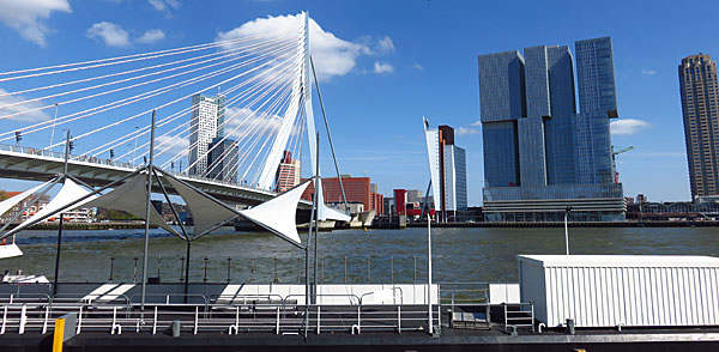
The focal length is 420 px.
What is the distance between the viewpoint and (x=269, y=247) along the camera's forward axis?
65625 mm

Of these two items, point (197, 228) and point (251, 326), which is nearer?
point (251, 326)

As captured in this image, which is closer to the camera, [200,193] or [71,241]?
[200,193]

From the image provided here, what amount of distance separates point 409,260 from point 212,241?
46641 millimetres

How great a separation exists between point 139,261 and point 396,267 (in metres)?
21.5

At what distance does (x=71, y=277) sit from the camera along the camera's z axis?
109ft

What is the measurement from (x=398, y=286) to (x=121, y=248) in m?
57.1

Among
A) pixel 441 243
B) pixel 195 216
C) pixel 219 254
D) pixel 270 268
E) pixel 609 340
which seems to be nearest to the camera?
pixel 609 340

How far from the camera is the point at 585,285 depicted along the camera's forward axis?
37.4 feet

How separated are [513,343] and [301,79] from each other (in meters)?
53.2

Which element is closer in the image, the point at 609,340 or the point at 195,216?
the point at 609,340

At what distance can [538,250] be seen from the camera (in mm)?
54656

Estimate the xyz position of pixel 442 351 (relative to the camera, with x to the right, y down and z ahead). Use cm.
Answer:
(213, 448, 1084)

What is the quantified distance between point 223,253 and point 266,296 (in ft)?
139

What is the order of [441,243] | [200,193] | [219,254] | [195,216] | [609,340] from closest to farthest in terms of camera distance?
[609,340]
[200,193]
[195,216]
[219,254]
[441,243]

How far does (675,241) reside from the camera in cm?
6862

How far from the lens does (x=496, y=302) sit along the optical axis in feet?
56.0

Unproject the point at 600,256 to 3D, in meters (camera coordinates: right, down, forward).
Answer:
(6.69, 2.24, 11.78)

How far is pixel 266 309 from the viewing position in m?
15.8

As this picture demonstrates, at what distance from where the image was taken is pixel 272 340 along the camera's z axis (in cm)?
1111

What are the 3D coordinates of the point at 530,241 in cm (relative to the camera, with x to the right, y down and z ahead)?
(3006, 1150, 7481)

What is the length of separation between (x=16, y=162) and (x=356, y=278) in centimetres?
4104

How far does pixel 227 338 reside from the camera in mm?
11258
